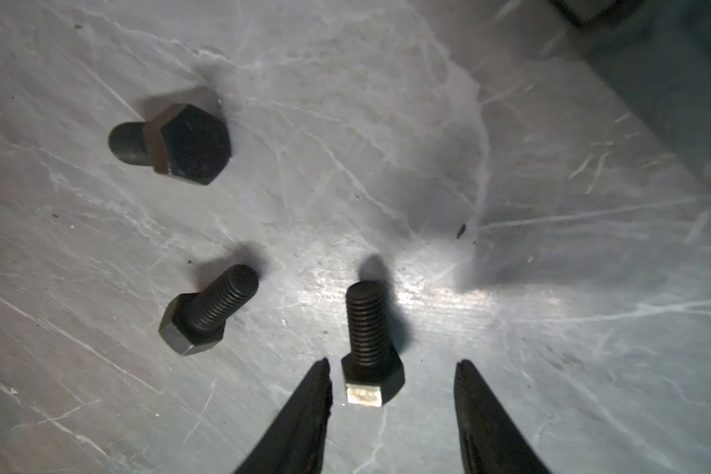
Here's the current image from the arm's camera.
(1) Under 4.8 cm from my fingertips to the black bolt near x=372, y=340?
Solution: yes
